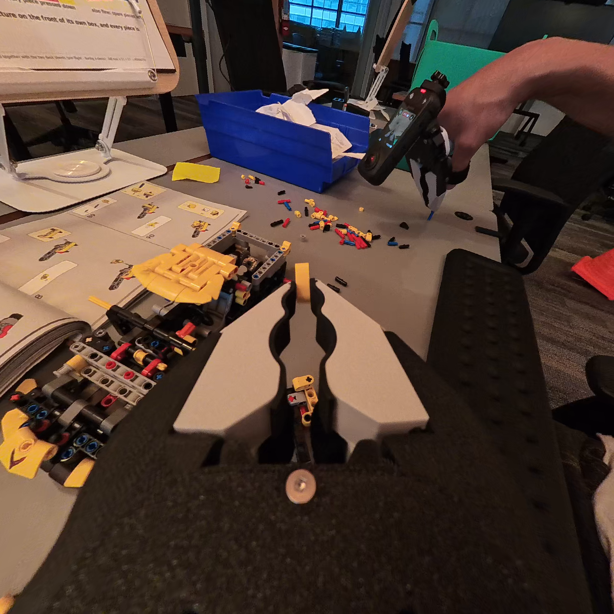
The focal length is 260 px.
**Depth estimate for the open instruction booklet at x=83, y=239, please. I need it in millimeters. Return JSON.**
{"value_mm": 299}

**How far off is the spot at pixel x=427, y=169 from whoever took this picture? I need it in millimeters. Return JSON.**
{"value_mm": 395}

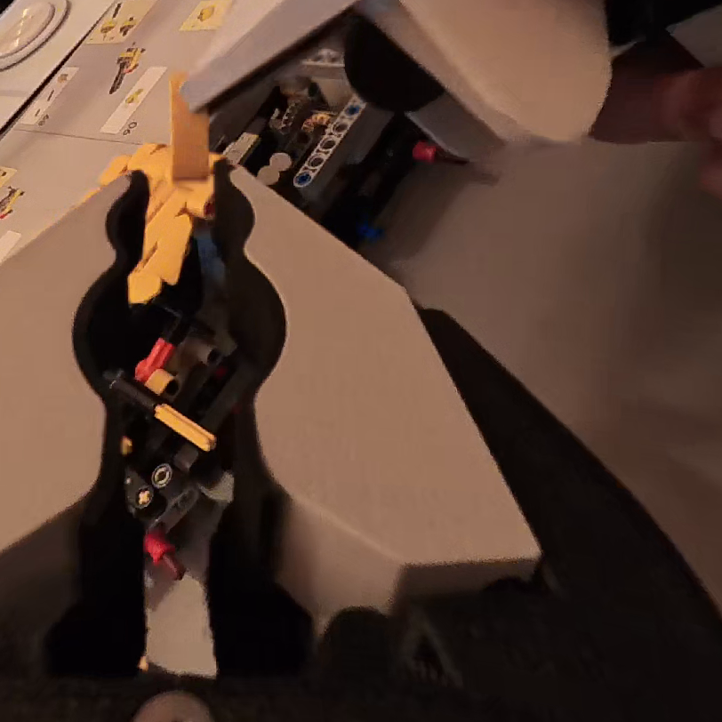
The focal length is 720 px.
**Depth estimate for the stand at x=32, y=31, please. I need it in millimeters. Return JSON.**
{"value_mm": 477}

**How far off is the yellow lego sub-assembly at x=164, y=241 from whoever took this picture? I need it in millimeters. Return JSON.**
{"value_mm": 208}

